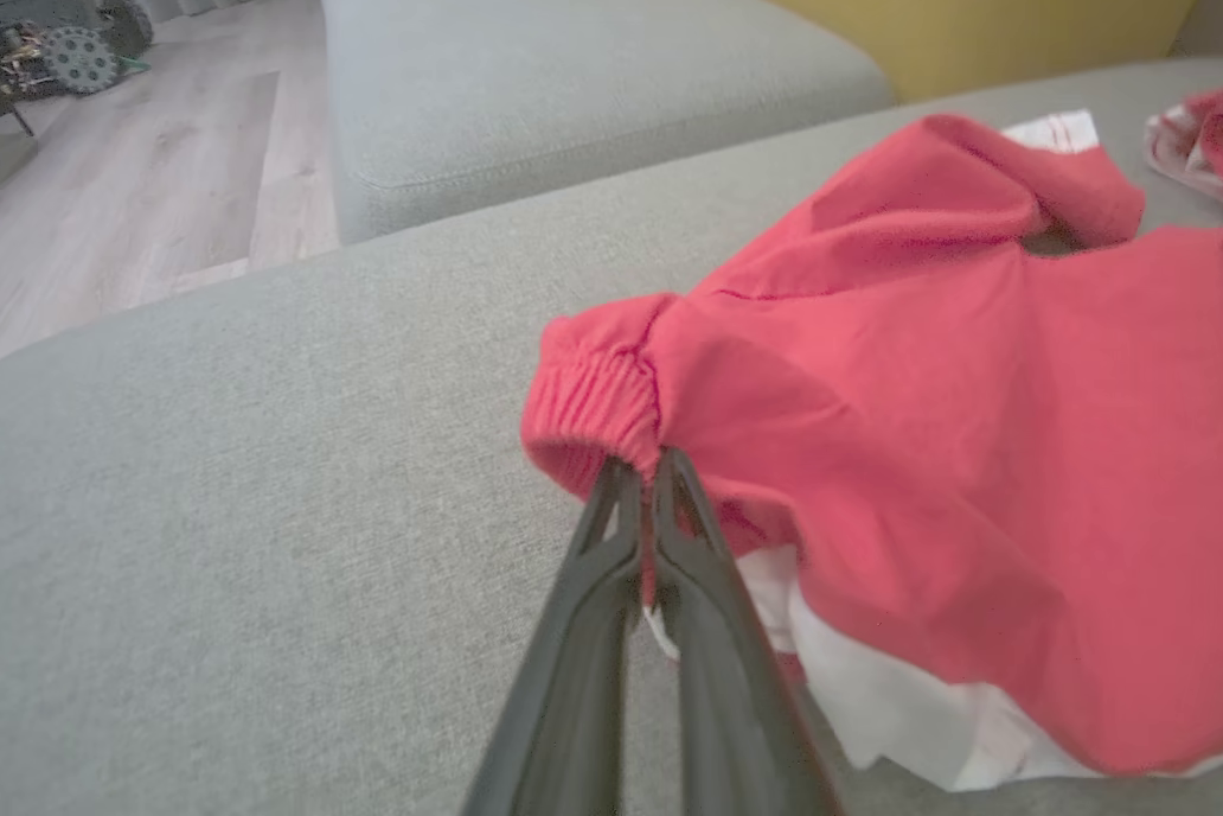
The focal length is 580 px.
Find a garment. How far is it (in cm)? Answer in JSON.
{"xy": [1068, 556], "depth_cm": 15.2}
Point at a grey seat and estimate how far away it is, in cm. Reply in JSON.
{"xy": [231, 523], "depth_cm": 19.7}
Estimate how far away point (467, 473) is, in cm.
20.1
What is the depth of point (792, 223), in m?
0.224
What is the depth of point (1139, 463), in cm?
15.9
